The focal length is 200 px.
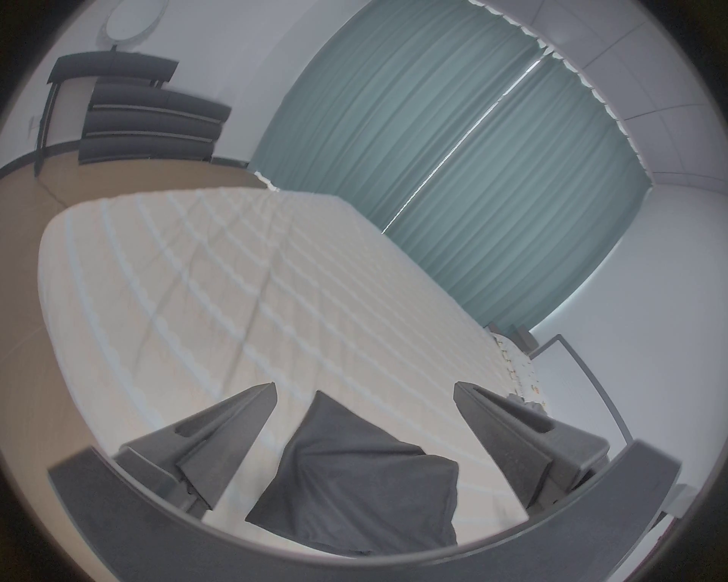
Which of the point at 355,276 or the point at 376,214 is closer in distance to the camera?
the point at 355,276

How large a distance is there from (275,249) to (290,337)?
0.759 feet

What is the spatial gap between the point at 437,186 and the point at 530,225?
83.6 cm

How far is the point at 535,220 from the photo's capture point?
122.9cm

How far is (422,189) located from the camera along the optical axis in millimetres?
1431

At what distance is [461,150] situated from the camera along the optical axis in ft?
4.02

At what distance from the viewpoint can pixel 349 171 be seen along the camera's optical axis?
1527 millimetres

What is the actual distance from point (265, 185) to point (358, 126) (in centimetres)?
108.1

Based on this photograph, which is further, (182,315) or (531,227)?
(531,227)

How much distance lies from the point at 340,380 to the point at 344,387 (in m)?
0.01

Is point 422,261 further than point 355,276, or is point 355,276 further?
point 422,261

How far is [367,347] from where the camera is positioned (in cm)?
41.7

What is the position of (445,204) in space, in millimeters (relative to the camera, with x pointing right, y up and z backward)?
(655, 693, -1428)

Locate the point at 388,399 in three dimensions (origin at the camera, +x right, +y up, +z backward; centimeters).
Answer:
(4.9, -20.7, -34.9)

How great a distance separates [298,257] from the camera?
0.47 metres

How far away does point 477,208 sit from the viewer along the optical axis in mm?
1363

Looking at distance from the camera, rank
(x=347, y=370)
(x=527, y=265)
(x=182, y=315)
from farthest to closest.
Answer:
(x=527, y=265), (x=347, y=370), (x=182, y=315)

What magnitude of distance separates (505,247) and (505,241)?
48mm

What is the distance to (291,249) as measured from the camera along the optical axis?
18.82 inches

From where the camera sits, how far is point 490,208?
1.33 meters

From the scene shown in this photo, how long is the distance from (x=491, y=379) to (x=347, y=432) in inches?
33.04

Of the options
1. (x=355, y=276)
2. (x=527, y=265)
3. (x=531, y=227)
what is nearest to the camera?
(x=355, y=276)

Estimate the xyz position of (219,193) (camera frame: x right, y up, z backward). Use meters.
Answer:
(-0.383, 0.263, -0.421)
